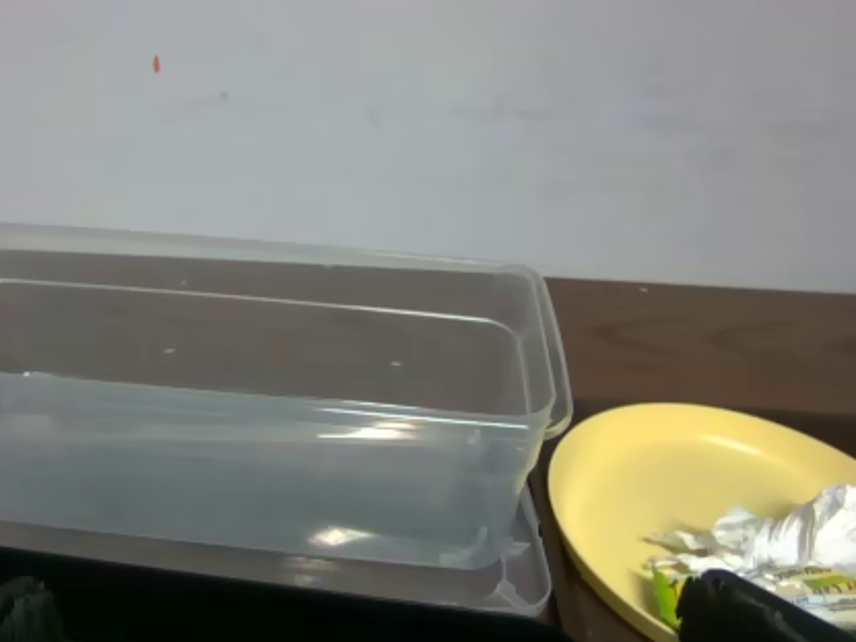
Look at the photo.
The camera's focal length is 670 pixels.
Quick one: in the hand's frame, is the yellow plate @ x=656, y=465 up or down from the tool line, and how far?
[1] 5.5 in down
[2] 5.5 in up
1
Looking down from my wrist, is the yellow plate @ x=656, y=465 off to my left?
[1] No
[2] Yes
1
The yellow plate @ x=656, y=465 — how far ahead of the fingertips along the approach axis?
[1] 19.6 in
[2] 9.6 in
2
